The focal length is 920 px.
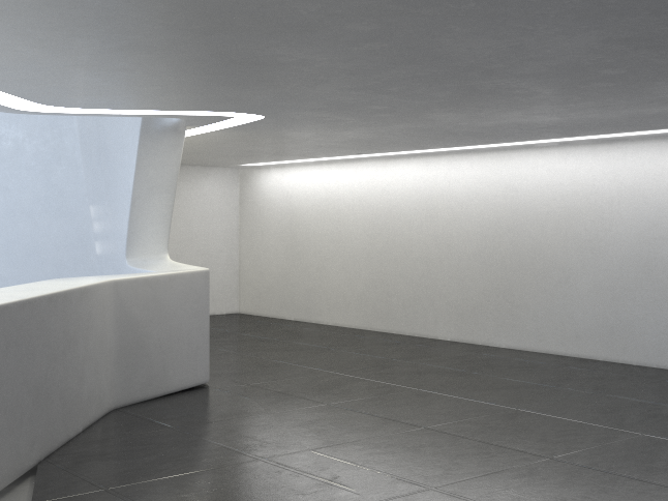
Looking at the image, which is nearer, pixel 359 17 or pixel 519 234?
pixel 359 17

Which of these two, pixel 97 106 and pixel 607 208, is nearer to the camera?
pixel 97 106

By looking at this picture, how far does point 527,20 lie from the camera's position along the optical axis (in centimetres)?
694

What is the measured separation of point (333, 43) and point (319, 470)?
410 cm

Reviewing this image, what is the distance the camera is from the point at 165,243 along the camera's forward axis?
1529 centimetres

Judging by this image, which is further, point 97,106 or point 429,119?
point 429,119

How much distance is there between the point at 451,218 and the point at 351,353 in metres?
3.77

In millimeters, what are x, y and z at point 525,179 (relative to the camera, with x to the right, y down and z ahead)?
(3612, -1340, 17455)

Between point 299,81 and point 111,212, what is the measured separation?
720 cm

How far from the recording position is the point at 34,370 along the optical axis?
8974 mm

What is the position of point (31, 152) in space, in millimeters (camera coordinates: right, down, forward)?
(-5911, -1910, 17641)

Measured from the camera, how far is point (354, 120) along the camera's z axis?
13108mm

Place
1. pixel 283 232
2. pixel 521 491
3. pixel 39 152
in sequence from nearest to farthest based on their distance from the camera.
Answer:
1. pixel 521 491
2. pixel 39 152
3. pixel 283 232

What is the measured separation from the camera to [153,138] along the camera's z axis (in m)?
13.9

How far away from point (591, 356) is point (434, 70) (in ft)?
29.6

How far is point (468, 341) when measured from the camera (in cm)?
1855

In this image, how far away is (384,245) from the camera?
66.4ft

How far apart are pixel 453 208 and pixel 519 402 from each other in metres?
6.90

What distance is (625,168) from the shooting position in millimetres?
15945

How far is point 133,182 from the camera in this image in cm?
1440

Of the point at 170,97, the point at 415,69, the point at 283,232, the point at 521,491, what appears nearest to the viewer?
the point at 521,491

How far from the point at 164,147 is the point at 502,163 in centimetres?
697

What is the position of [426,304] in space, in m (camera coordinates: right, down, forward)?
(1.93, 1.13, 19.37)
